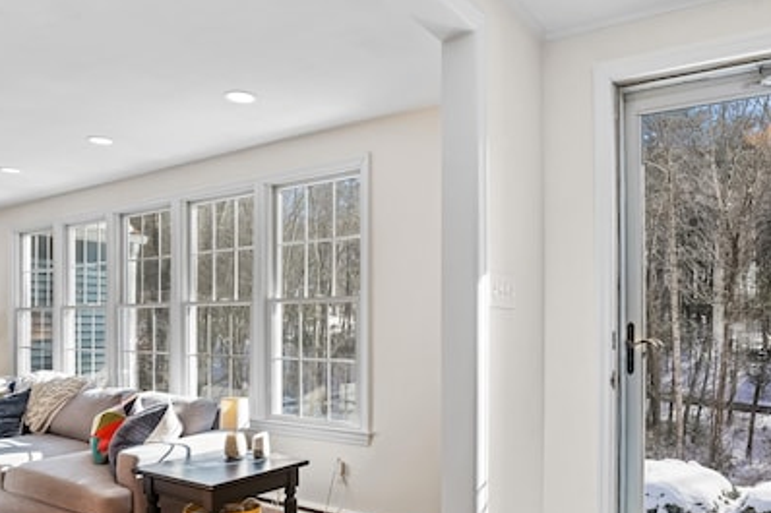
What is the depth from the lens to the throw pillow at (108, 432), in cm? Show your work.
Edges: (117, 407), (95, 463)
Actual size parallel to the image plane ~ 34.4 cm
Size in pixels = sqrt((117 - 95)**2 + (463 - 407)**2) = 60 px
Focal length ~ 640 px
Depth = focal length * actual size / size in pixels = 640 * 34.4 / 60 = 366.9 cm
